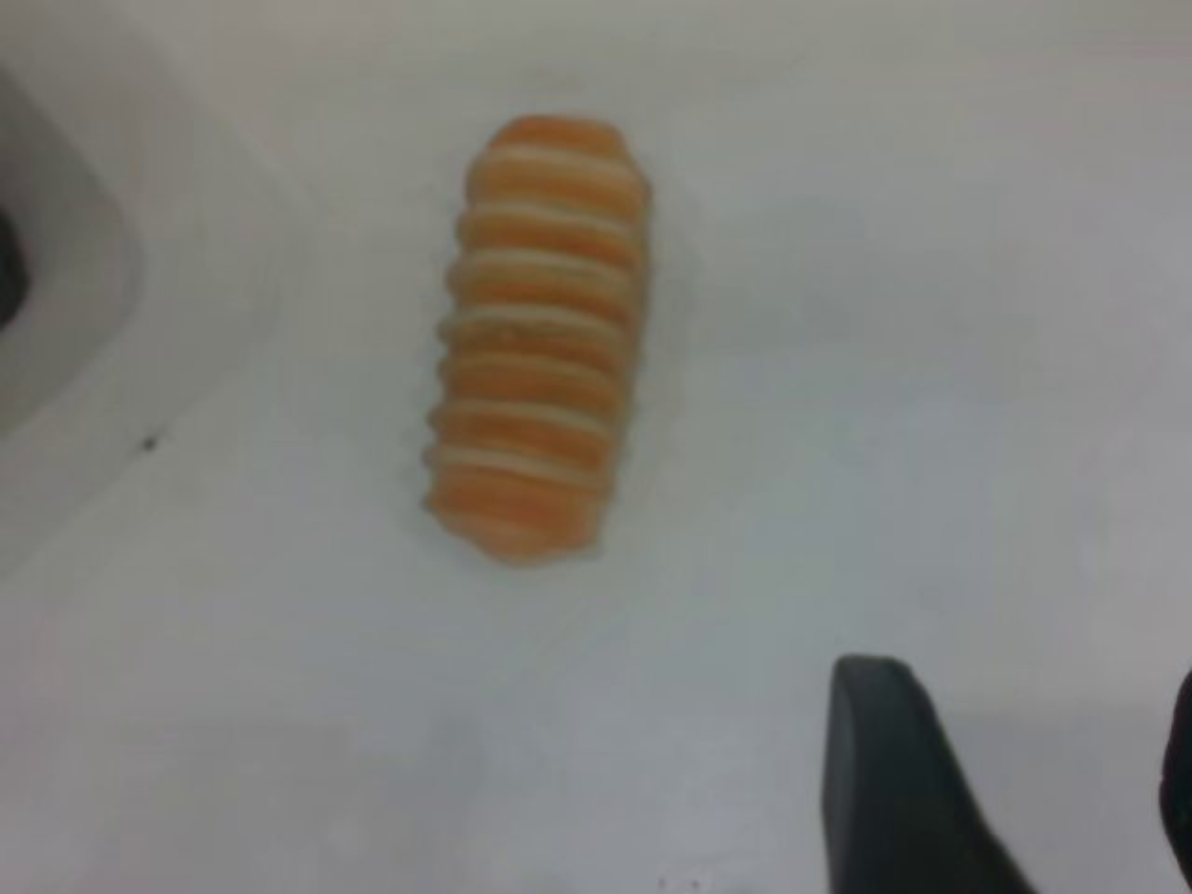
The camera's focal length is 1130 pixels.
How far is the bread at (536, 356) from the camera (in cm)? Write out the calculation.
Real size ≈ 14.7 cm
Opposite edges: (507, 560), (570, 120)
Size in pixels = √((570 - 507)² + (560 - 120)²) = 444 px
Depth = focal length · real size / size in pixels = 1130 · 14.7 / 444 = 37.4 cm
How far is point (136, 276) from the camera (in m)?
0.419
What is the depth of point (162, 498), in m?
0.395
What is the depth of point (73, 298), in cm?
42.1
